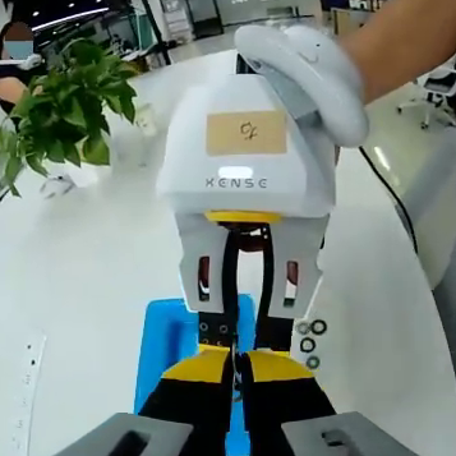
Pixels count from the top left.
Q1. Moving sideways at a steady speed, the potted plant would exit the picture slowest by heading which way, right or left?
A1. Right

Q2. Stitching this image onto the right end of a panorama, would the potted plant sit nearer the stitch line than the far edge?
A2. Yes

Q3. Would cropping away the right half of the photo leave the white power strip in it?
A3. Yes

Q4. With a dark bar growing down from the image's top, would the potted plant stay uncovered longer than the white power strip?
A4. No

